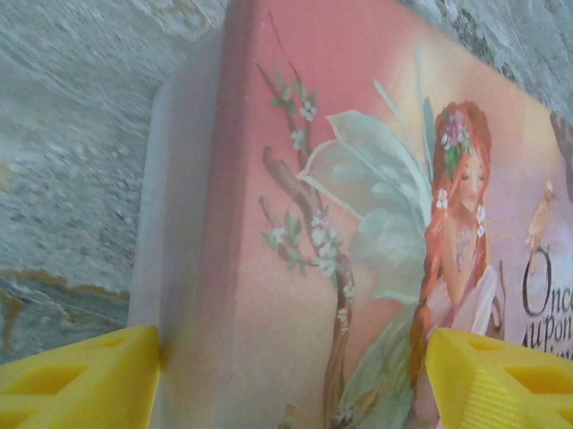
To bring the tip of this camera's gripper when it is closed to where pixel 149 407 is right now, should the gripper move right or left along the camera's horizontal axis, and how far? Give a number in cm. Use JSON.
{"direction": "left", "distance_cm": 3.6}

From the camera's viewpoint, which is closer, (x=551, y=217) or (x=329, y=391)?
(x=329, y=391)

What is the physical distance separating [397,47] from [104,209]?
0.11 m

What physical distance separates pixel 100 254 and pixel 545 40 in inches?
16.63

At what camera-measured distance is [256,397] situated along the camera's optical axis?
66 millimetres

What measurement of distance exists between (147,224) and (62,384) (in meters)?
0.06

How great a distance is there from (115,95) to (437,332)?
0.13 meters

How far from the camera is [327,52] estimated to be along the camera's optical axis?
75mm

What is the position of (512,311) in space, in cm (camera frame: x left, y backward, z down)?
(-7.8, -12.2, 3.4)

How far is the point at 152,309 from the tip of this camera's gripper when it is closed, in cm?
4.3

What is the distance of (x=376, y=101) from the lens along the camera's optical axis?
0.08 metres

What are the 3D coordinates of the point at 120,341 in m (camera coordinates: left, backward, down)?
(0.039, -0.080, 0.029)

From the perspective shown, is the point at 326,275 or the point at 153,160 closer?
the point at 326,275

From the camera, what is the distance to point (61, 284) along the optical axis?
117 millimetres

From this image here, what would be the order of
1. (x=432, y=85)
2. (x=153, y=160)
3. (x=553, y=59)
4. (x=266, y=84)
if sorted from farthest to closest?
(x=553, y=59) → (x=153, y=160) → (x=432, y=85) → (x=266, y=84)

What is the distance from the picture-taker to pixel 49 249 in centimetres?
11.5

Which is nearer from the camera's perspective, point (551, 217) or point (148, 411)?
point (148, 411)

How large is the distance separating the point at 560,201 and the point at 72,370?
0.18 meters

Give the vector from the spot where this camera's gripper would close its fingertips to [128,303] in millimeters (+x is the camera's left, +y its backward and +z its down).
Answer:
(61, -36, -2)

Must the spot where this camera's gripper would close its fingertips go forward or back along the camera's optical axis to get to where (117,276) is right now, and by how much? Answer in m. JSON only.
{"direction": "forward", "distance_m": 0.034}

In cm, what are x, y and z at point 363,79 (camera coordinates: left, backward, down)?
(-1.6, -8.0, -3.1)

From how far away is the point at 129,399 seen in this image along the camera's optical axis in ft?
0.25

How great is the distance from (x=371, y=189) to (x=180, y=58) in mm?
101

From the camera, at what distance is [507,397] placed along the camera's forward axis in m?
0.06

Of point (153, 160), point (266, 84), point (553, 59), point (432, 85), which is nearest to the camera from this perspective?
point (266, 84)

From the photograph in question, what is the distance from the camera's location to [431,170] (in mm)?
92

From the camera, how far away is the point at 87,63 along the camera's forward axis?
0.392 feet
